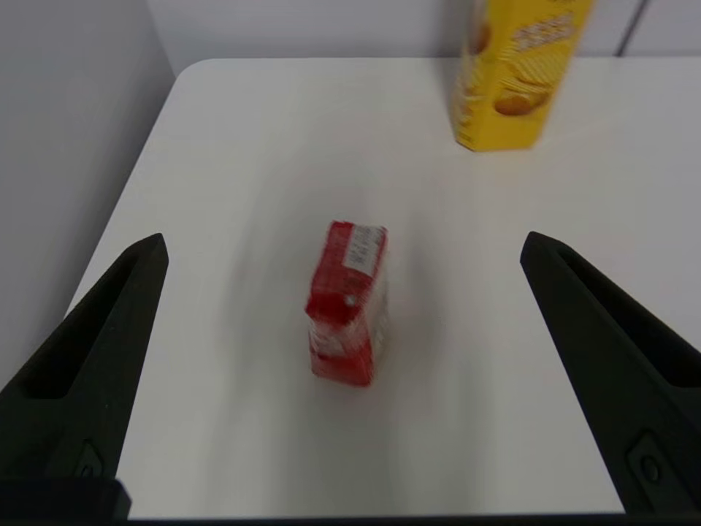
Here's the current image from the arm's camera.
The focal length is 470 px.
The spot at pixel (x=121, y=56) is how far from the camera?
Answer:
374 mm
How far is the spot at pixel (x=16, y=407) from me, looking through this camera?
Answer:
68 mm
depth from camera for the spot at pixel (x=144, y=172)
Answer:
356 mm
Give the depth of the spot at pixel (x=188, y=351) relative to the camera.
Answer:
274 mm
